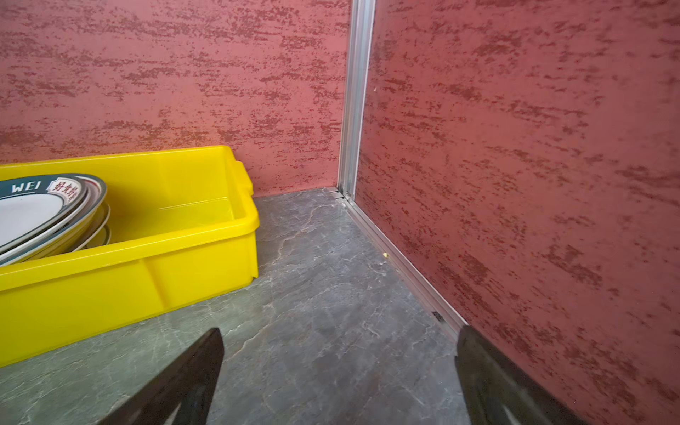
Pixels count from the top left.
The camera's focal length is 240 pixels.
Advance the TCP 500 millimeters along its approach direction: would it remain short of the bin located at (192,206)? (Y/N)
N.
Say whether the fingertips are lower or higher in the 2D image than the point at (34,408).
The fingertips are higher in the 2D image.
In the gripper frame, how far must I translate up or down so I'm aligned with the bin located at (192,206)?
It's 96 millimeters down.
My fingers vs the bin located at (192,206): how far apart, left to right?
It comes to 255 millimeters left.
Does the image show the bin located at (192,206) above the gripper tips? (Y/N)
Y.
